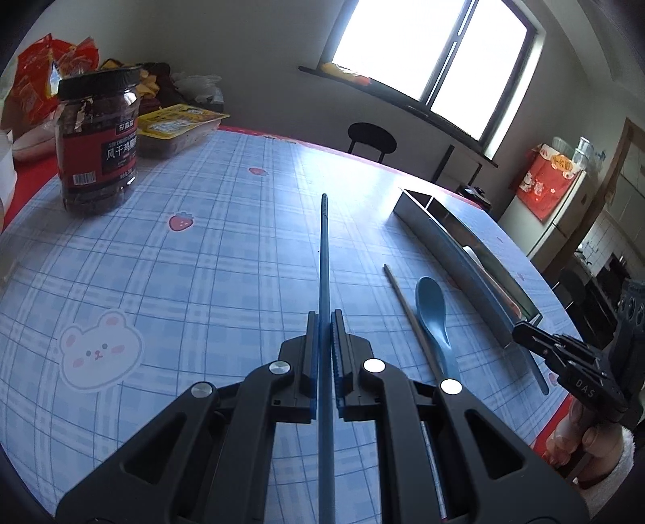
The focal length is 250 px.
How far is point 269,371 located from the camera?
0.237ft

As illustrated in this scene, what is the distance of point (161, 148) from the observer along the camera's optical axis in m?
0.259

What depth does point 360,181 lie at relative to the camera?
44.0 centimetres

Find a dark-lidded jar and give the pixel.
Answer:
(99,139)

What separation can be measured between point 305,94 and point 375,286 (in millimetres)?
1143

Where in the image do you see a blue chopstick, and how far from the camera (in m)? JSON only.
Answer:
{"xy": [323, 258], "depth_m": 0.164}

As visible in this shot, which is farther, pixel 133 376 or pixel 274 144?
pixel 274 144

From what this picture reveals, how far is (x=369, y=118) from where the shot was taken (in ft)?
3.786

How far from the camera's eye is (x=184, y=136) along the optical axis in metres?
0.277

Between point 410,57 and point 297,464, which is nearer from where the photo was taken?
point 297,464

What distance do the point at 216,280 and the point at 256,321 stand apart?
0.045m

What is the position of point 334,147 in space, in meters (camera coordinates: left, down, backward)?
(-0.063, -0.591, -1.233)

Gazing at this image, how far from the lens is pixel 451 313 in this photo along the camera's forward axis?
9.46 inches

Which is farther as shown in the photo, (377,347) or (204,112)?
(204,112)

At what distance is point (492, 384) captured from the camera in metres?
0.179

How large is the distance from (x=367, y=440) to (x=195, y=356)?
0.379ft

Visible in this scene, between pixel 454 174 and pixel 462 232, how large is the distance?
1441mm

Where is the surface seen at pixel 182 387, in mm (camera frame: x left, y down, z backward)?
(78, 72, -108)

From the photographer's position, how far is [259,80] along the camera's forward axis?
916mm
